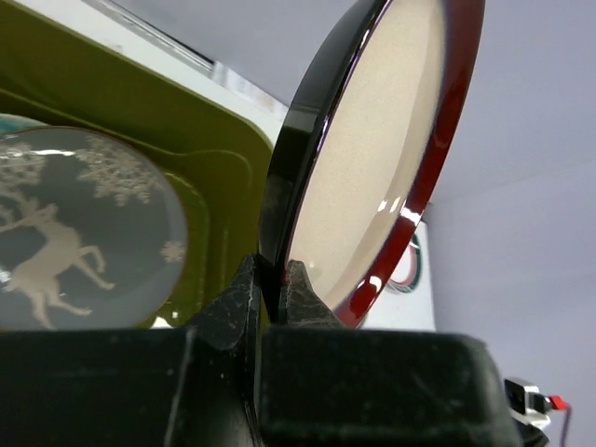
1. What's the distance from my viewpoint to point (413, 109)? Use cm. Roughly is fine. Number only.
22
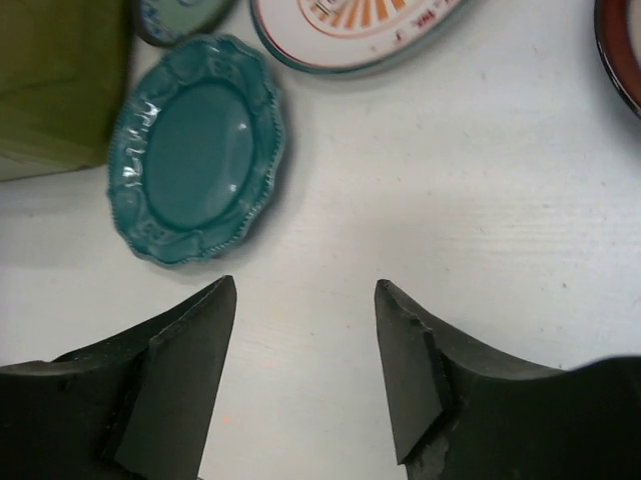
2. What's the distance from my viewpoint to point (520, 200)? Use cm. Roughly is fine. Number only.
23
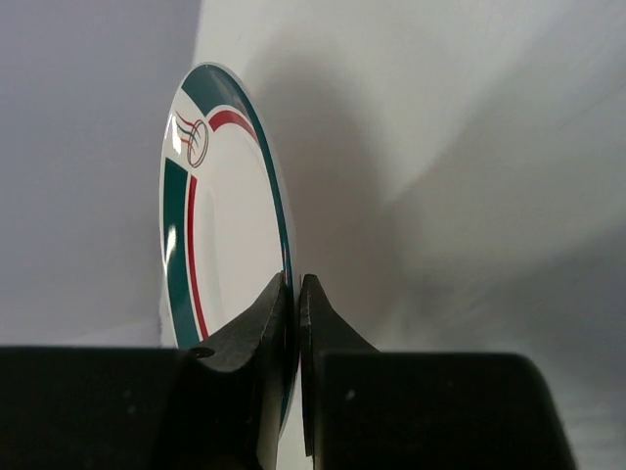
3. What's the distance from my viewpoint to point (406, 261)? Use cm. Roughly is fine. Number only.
15
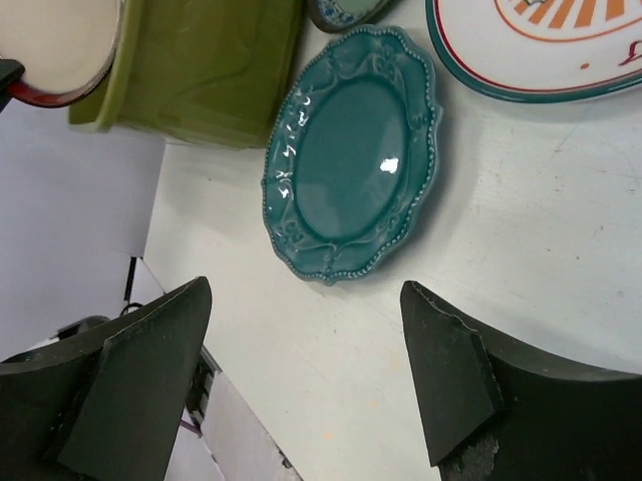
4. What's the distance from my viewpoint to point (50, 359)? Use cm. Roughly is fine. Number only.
7
